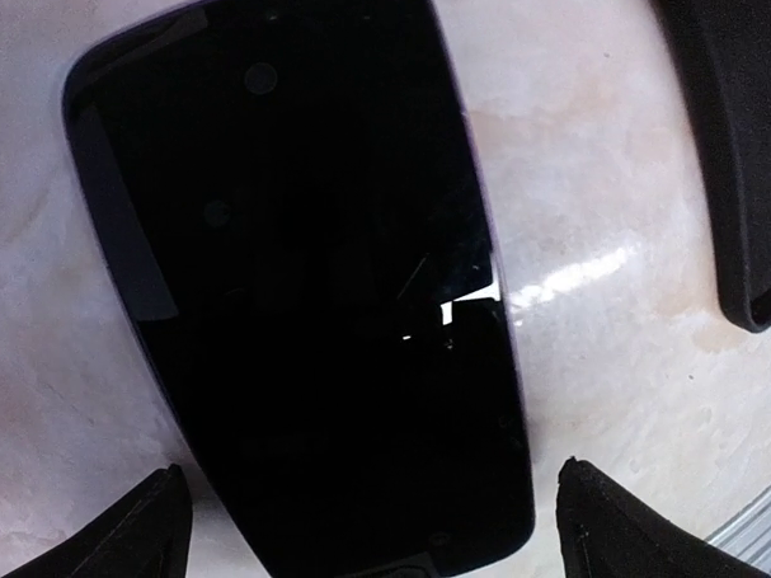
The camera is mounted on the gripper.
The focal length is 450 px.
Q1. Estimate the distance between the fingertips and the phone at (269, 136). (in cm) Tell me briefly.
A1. 8.0 cm.

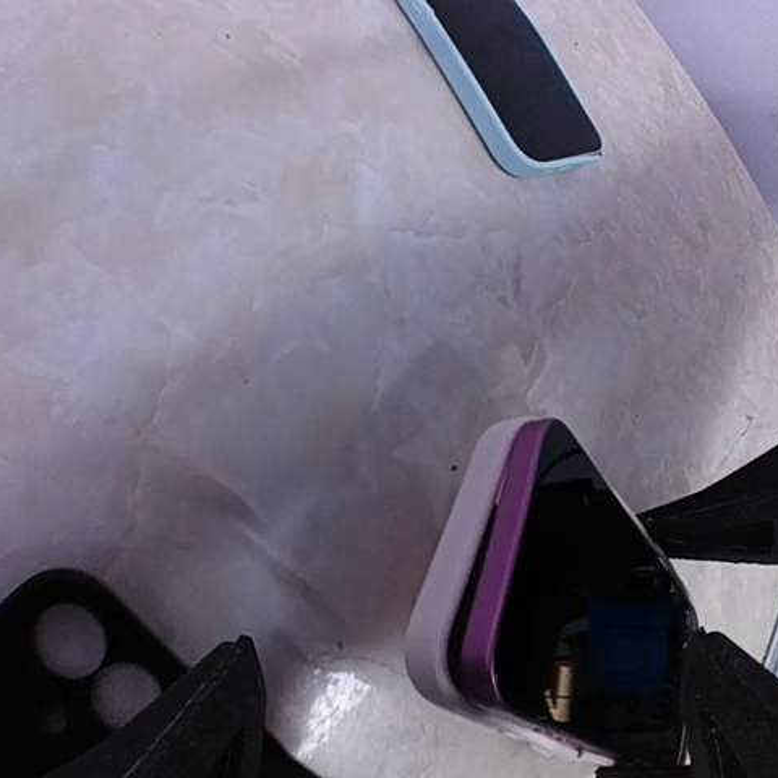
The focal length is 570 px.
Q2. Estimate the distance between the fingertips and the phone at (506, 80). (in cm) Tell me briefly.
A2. 22.2 cm.

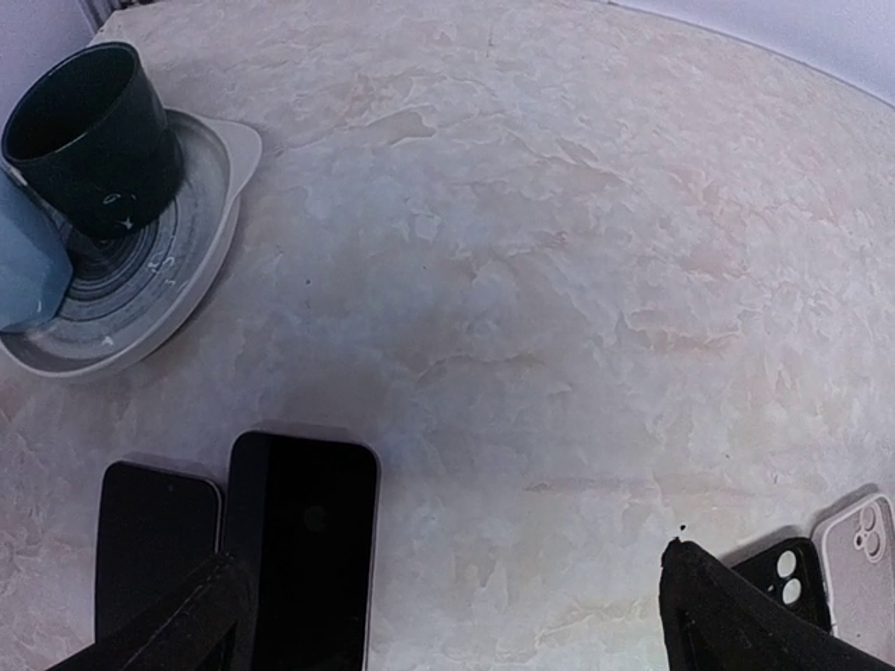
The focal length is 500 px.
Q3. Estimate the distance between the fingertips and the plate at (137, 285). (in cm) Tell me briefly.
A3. 23.8 cm.

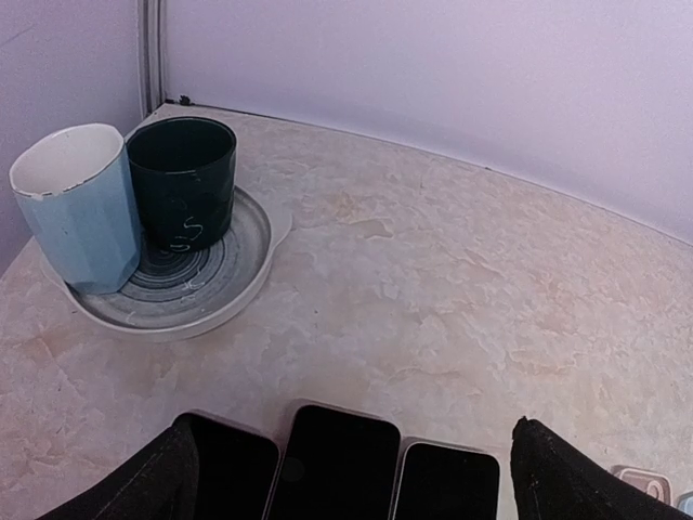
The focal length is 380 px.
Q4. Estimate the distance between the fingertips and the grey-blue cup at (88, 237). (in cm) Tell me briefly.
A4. 20.7 cm.

